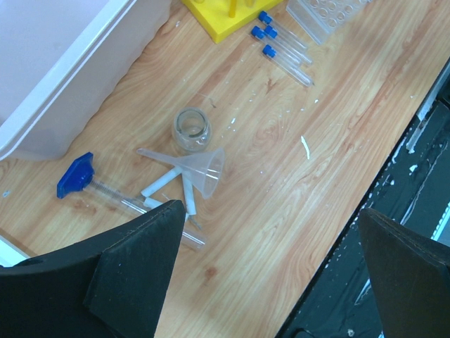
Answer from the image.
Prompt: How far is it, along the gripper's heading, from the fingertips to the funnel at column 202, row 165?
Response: 15.8 centimetres

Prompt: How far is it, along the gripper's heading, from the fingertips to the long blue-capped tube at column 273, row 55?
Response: 31.9 centimetres

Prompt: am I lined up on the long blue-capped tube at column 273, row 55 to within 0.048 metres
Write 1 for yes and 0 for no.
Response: 0

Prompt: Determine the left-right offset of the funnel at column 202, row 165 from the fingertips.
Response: 8.5 centimetres left

